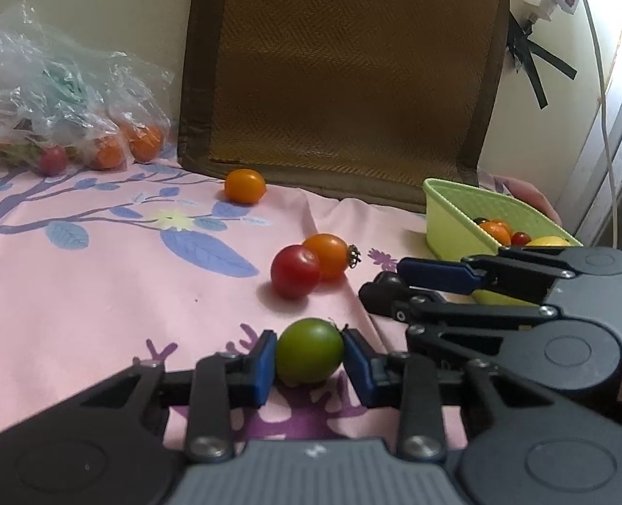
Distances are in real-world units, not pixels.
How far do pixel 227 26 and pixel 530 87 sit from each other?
0.418m

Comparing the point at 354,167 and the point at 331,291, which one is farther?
the point at 354,167

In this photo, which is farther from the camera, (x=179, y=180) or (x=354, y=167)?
(x=354, y=167)

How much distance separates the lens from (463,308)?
13.8 cm

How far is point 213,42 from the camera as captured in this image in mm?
313

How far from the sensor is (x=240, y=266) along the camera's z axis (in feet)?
0.705

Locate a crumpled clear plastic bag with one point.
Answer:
(50, 91)

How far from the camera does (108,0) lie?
0.261 m

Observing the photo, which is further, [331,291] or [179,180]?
[179,180]

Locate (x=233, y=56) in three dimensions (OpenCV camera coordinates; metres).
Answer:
(-0.079, -0.200, 0.324)

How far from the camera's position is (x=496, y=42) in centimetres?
35.4

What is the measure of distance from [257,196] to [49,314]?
0.617 ft

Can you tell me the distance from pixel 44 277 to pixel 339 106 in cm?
32.7

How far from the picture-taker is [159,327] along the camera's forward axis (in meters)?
0.158

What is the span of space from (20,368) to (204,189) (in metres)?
0.214

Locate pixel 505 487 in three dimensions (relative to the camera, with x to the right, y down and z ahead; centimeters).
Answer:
(3.3, 3.9, 4.4)

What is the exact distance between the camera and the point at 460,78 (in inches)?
14.76

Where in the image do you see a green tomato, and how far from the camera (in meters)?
(310, 351), 0.134 meters

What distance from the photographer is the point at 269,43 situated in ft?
1.058
